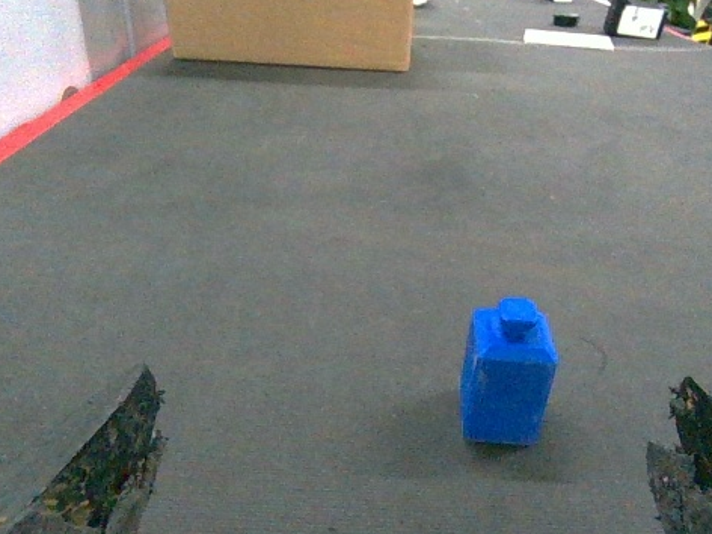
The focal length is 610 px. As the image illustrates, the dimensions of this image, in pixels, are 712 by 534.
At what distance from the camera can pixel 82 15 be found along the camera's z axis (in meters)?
1.012

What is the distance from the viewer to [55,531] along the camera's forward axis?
0.237ft

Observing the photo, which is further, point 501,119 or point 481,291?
point 501,119

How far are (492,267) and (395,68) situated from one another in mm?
706

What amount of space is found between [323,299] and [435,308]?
3.62 inches

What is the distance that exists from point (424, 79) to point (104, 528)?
3.649 ft

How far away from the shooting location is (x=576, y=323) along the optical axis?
1.586ft

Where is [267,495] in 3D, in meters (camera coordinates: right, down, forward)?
(-0.049, 0.129, 0.345)

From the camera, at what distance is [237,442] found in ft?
1.233

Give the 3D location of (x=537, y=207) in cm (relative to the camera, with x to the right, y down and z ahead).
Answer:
(20.0, -6.5, 66.7)

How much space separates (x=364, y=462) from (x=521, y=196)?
42.2 cm

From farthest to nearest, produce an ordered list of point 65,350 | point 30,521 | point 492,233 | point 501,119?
point 501,119
point 492,233
point 65,350
point 30,521

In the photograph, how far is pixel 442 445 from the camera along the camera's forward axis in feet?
1.231

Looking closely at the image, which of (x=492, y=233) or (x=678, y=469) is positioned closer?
(x=678, y=469)

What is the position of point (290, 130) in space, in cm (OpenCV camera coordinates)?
(-9.1, -19.1, 85.6)

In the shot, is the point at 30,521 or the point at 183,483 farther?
the point at 183,483

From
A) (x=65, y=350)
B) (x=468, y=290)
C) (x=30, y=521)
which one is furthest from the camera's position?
(x=468, y=290)

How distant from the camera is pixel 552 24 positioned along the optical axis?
5.522ft

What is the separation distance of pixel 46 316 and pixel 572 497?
1.309ft

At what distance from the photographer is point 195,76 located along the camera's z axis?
108.4 centimetres

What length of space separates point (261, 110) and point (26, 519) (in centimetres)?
91.2

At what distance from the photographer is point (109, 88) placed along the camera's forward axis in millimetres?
1011

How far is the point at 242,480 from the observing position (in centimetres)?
35.3
